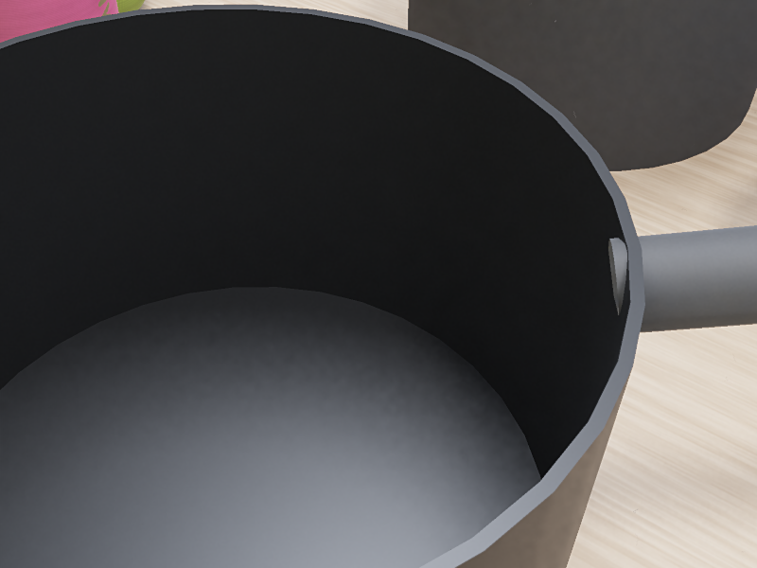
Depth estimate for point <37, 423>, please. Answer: 31.9 centimeters
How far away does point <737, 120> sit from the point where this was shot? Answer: 44.0 centimeters
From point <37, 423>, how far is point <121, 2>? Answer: 23.7 centimeters
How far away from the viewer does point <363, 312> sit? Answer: 35.6 centimeters
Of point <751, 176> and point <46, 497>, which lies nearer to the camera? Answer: point <46, 497>
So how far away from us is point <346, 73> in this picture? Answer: 29.7 centimeters
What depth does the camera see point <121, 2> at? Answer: 47.4 centimeters
